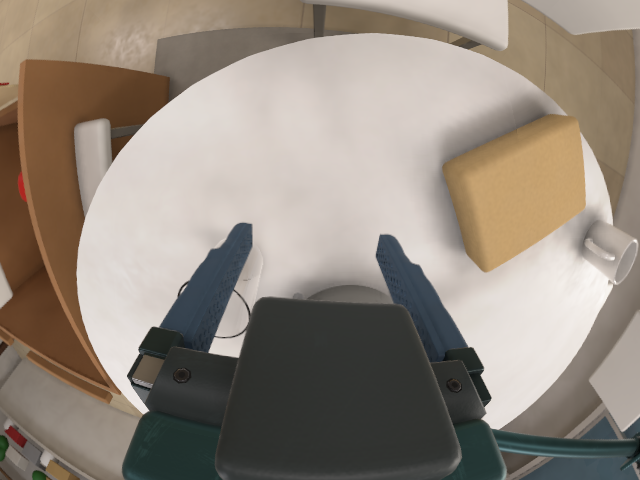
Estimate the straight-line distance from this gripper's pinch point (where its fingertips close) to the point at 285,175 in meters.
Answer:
0.102

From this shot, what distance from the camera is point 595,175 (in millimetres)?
234

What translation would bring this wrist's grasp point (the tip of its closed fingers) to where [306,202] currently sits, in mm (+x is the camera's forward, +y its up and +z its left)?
(88, 37, 10)

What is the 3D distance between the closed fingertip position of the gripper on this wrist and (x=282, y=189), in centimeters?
10.1

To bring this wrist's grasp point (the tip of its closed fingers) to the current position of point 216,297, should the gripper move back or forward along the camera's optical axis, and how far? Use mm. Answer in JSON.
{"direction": "back", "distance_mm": 71}

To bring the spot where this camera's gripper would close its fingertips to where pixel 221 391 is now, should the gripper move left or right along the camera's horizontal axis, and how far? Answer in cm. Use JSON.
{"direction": "left", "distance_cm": 1.9}

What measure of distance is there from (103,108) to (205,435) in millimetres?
808

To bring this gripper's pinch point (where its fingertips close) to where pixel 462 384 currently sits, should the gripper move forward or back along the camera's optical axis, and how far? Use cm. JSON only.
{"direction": "back", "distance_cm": 11.4}

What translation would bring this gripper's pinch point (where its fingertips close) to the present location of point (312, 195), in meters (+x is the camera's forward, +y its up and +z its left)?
(0.085, 0.043, 0.004)

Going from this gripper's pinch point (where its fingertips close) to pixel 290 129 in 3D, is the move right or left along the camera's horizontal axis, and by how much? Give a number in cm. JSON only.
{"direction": "left", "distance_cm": 2.4}

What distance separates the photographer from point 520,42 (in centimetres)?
67.8

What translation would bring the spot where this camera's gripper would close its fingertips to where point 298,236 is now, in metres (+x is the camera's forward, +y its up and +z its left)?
(0.104, 0.004, 0.019)

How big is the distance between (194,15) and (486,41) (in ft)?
3.209

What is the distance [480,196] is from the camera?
203 mm

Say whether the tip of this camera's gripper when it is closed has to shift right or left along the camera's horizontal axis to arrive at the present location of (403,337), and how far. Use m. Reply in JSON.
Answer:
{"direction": "right", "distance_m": 0.017}

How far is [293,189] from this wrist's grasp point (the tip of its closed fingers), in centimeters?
9.8

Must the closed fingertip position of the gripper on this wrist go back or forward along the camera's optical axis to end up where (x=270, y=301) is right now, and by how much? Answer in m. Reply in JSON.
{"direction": "back", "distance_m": 0.121}

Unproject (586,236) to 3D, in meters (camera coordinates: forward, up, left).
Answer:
(0.272, 0.006, -0.431)

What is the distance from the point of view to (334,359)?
37mm

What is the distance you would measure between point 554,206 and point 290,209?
0.947 ft
